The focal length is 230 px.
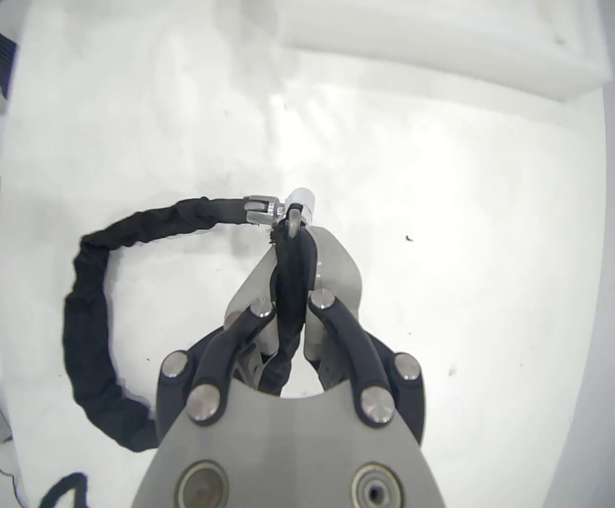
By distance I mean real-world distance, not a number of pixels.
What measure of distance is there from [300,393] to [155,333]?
13.3 centimetres

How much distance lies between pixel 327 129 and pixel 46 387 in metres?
0.329

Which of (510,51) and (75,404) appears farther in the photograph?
(75,404)

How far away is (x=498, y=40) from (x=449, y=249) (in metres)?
0.168

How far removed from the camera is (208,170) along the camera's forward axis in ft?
0.606

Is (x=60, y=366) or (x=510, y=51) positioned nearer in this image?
(x=510, y=51)

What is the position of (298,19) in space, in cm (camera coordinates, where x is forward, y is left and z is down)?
(18.1, -0.5, -19.1)

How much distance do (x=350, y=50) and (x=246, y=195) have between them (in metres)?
0.151

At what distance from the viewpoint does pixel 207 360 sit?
68 millimetres

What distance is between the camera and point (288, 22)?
182 millimetres

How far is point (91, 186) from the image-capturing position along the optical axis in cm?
18.0

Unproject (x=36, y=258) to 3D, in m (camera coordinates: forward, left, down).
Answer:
(0.180, 0.212, 0.009)

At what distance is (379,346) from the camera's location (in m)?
0.077

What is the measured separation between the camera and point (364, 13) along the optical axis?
0.159m

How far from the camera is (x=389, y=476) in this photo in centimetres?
4.4

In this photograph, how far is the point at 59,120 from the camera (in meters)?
0.175

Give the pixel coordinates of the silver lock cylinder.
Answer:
(302,200)
